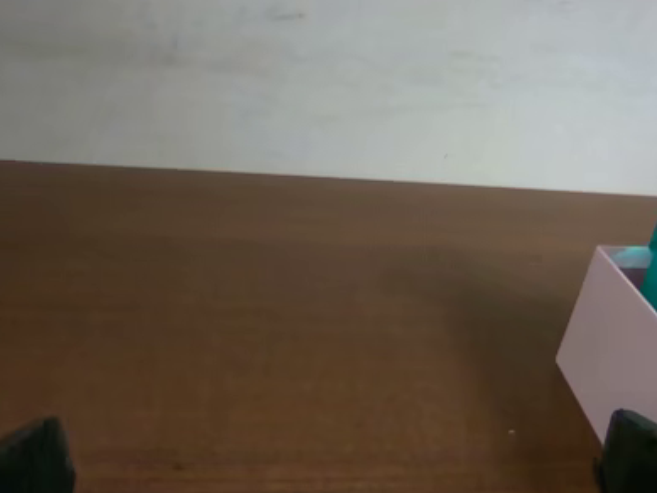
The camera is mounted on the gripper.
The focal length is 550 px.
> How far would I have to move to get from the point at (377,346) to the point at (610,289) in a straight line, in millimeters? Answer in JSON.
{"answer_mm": 152}
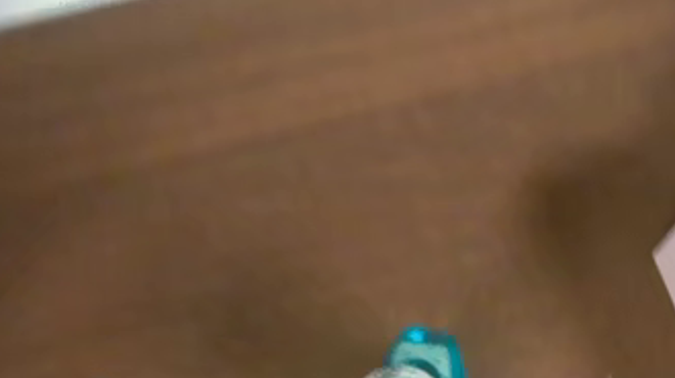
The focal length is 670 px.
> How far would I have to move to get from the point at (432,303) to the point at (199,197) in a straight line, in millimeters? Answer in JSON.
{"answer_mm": 173}
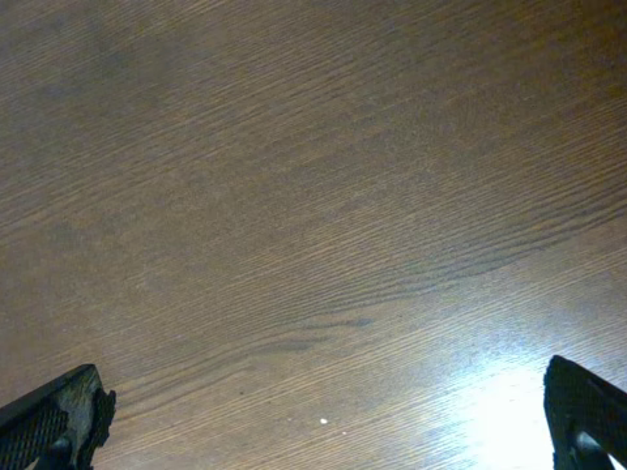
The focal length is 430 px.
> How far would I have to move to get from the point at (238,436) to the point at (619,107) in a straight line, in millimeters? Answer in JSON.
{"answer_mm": 395}
